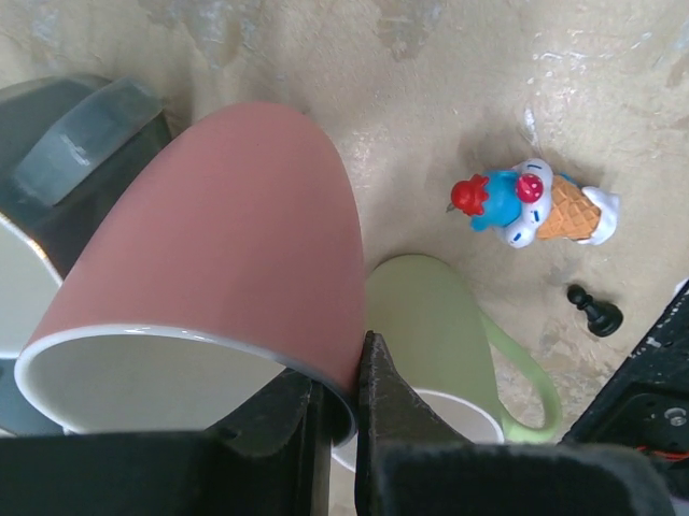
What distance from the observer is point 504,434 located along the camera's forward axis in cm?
19.1

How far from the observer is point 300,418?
79 mm

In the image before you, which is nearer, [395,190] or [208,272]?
[208,272]

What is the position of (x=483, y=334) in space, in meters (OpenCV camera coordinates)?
(0.071, 0.039, 0.229)

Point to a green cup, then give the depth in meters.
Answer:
(437, 323), 0.210 meters

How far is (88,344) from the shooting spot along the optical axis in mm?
126

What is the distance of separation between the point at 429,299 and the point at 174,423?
0.126m

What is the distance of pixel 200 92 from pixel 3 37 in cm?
9.1

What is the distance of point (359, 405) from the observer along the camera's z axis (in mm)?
94

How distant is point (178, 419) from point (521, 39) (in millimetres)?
192

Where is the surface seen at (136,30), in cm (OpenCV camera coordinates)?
(-9.2, -10.0, 20.9)

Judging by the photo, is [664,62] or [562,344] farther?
[562,344]

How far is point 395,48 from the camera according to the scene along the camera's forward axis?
0.197m

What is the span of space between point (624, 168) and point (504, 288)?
0.092 metres

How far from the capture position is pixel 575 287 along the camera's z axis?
25.8 cm

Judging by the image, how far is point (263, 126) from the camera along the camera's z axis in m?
0.138

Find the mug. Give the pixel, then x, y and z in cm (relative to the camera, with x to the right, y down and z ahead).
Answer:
(222, 237), at (-2.6, -0.4, 10.0)

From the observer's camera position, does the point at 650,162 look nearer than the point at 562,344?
Yes

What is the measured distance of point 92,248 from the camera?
0.343ft
